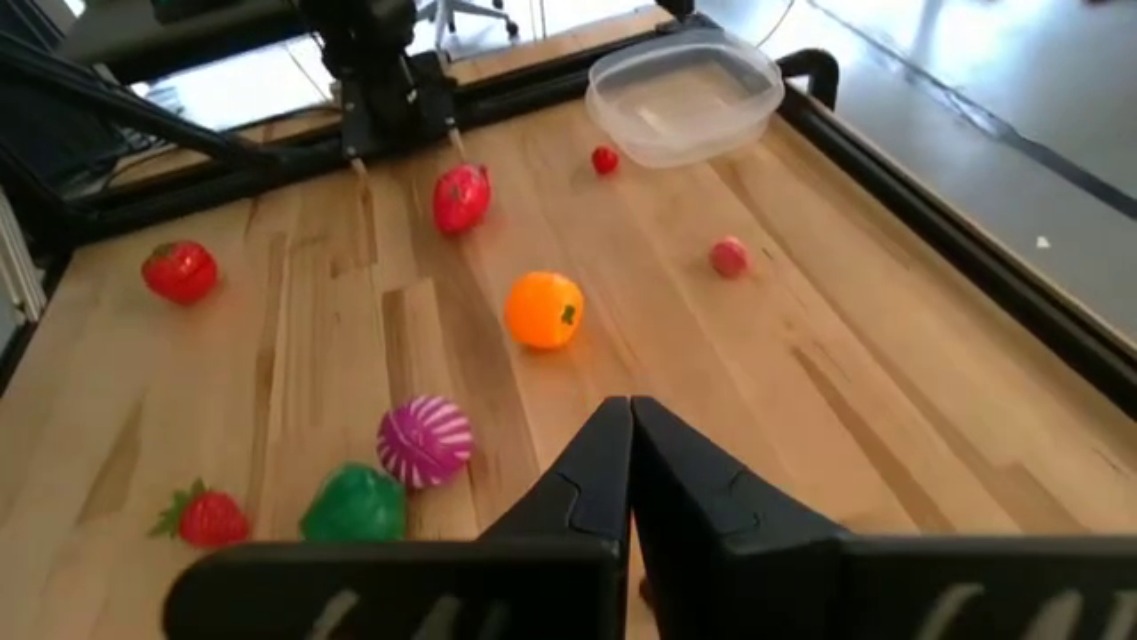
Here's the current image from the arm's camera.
### Which appears later when sweeping across the photo from left to right, the strawberry located at [203, 518] or the orange located at [546, 299]?
[a] the strawberry
[b] the orange
[b] the orange

### Does the left side of the frame lie nearer to the red tomato located at [180, 267] than the right side does?
[a] no
[b] yes
[b] yes

### To get the orange located at [546, 299] sliding away from the strawberry located at [203, 518], which side of it do I hit, right or left, camera view?
[a] right
[b] left
[b] left

### If y grows downward from the top of the photo, does the strawberry located at [203, 518] have a bigger y than the red tomato located at [180, 267]?
[a] no
[b] yes
[b] yes

